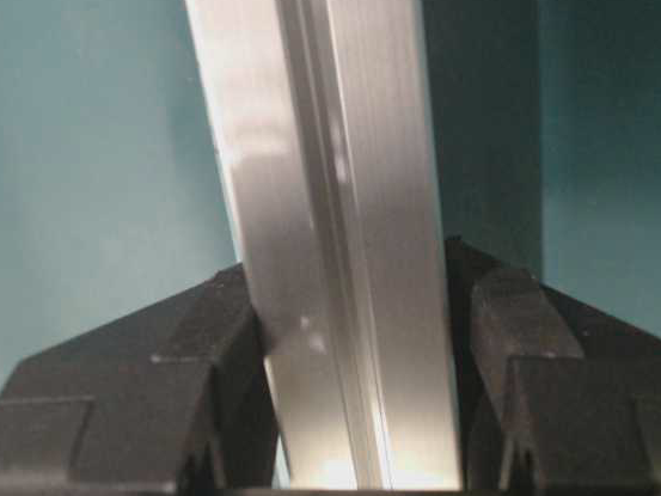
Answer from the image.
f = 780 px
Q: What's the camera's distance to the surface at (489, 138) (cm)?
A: It's 16.8 centimeters away.
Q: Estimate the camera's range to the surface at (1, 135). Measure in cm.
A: 17.6 centimeters, roughly.
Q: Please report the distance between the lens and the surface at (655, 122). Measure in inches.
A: Somewhere near 6.5 inches.
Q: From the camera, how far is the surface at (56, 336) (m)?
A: It's roughly 0.198 meters from the lens.
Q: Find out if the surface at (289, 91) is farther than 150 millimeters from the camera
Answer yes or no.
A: no
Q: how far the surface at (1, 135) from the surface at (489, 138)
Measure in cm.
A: The distance is about 10.9 centimeters.
